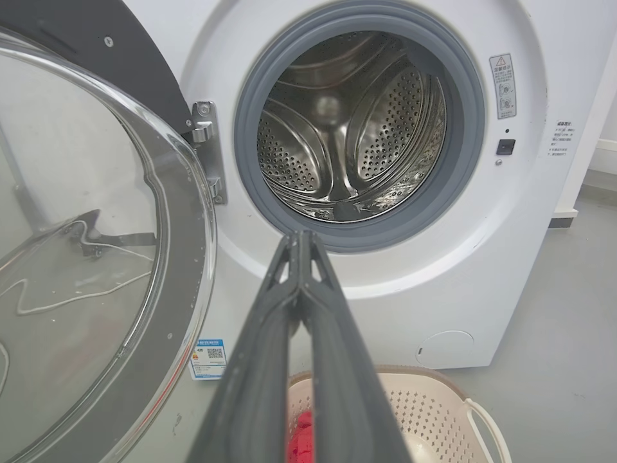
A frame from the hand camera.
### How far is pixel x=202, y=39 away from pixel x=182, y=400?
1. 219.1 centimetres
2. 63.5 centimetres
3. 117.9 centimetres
2

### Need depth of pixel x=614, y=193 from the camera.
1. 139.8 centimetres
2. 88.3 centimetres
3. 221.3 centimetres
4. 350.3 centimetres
1

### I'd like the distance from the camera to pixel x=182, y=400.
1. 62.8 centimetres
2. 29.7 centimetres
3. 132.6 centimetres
1

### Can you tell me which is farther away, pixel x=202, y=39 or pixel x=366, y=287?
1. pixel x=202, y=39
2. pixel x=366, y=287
2

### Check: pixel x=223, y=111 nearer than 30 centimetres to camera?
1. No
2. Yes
1

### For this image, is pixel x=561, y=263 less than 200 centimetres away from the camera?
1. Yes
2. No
1

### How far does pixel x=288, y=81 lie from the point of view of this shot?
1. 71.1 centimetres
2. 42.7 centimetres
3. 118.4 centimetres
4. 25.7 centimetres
1

